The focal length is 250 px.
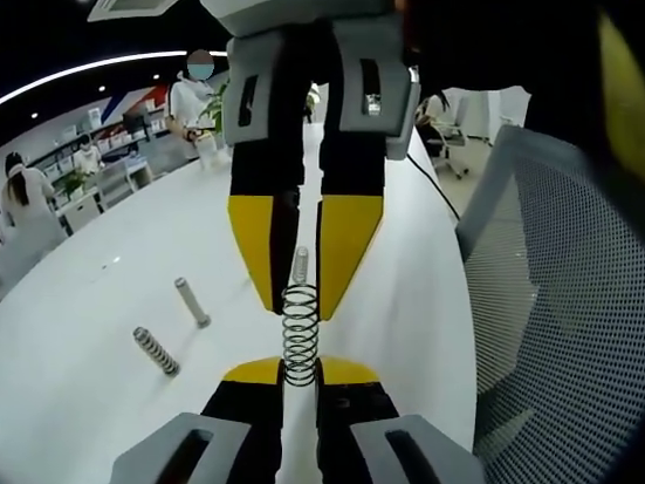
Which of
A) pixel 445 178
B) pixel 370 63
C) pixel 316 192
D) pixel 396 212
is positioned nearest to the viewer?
pixel 370 63

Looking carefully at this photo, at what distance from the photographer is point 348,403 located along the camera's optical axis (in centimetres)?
6.7

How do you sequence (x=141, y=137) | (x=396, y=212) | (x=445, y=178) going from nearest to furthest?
(x=396, y=212) → (x=445, y=178) → (x=141, y=137)

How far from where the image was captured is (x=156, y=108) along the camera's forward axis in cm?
401.8

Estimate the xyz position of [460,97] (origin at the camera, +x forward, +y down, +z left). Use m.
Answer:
(2.131, -1.610, -1.591)

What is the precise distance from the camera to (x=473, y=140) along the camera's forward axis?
3987 mm

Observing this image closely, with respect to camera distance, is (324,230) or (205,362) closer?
(324,230)

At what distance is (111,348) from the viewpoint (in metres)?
0.191

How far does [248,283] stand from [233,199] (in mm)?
203

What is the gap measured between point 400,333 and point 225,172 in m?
0.789

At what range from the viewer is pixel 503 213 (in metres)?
0.242

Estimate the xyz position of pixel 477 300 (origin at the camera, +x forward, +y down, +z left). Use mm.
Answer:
(228, 63, -170)

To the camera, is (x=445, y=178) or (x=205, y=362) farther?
(x=445, y=178)

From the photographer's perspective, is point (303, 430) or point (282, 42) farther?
point (303, 430)

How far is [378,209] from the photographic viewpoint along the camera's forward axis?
0.259 feet

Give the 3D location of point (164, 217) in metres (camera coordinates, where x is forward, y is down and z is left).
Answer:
(0.525, -0.062, 0.391)

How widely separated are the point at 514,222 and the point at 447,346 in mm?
161

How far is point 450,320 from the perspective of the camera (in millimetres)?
196

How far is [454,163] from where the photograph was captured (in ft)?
9.498

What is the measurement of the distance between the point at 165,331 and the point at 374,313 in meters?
0.220

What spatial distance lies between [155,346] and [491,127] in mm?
5090

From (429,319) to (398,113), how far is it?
0.184m

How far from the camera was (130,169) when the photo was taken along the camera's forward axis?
2175 millimetres
